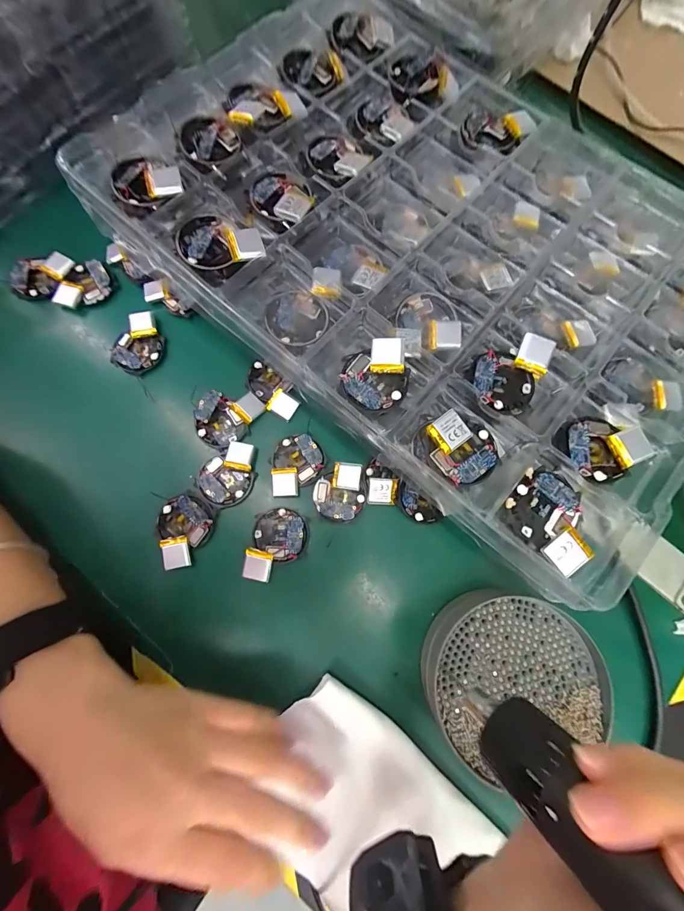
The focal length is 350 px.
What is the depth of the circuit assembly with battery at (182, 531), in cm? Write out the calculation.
Endpoints: (185, 492), (185, 568)
Actual size ~ 5.8 cm
Apparent size = 568 - 492 = 76 px
Depth = focal length * actual size / apparent size = 350 * 5.8 / 76 = 26.7 cm
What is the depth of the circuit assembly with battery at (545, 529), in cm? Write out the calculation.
Endpoints: (513, 487), (593, 557)
Actual size ~ 6.3 cm
Apparent size = sqrt((593 - 513)**2 + (557 - 487)**2) = 106 px
Depth = focal length * actual size / apparent size = 350 * 6.3 / 106 = 20.8 cm
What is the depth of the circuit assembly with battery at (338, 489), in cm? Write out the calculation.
Endpoints: (338, 463), (338, 522)
Actual size ~ 4.8 cm
Apparent size = 522 - 463 = 59 px
Depth = focal length * actual size / apparent size = 350 * 4.8 / 59 = 28.5 cm
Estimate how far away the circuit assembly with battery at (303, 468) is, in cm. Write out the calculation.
Endpoints: (296, 434), (296, 496)
Actual size ~ 5.0 cm
Apparent size = 496 - 434 = 62 px
Depth = focal length * actual size / apparent size = 350 * 5.0 / 62 = 28.2 cm
